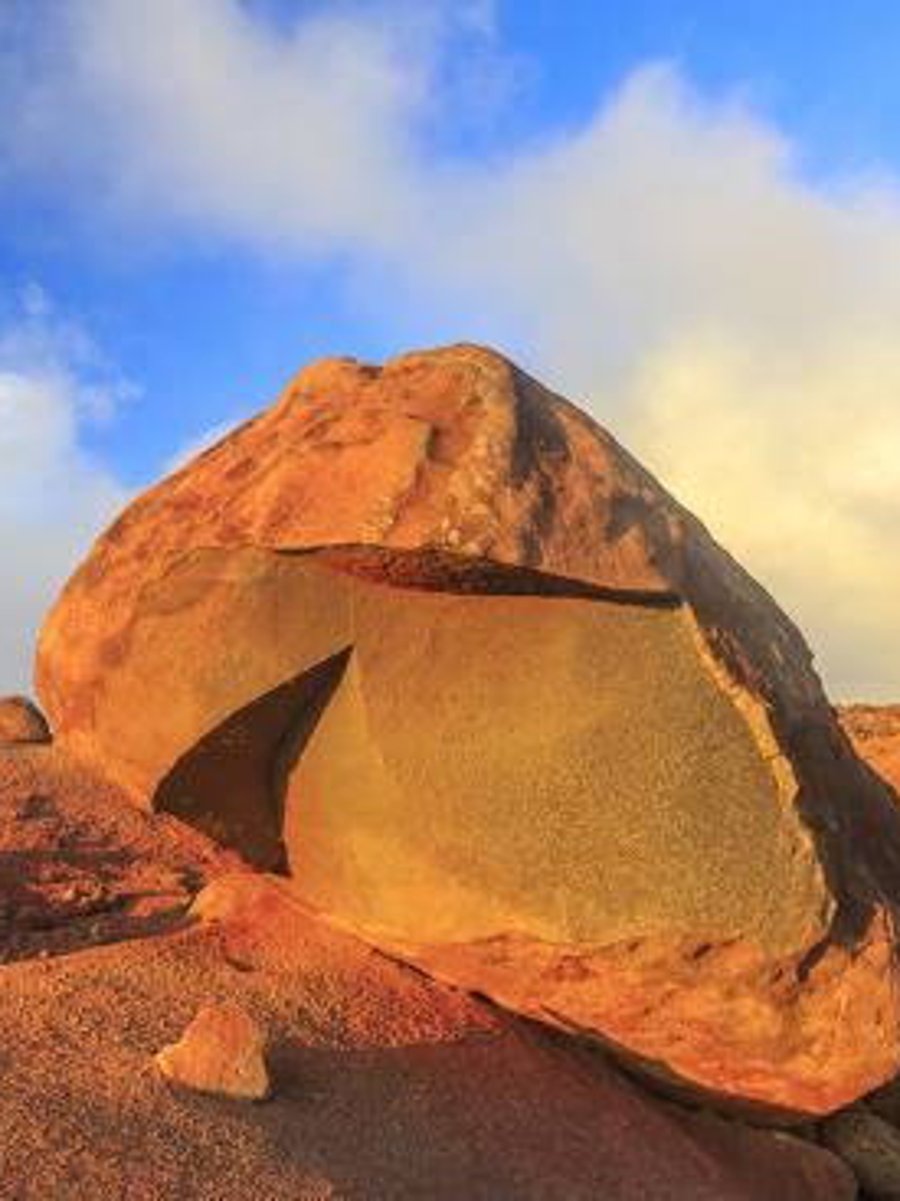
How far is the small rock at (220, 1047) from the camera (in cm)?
376.2
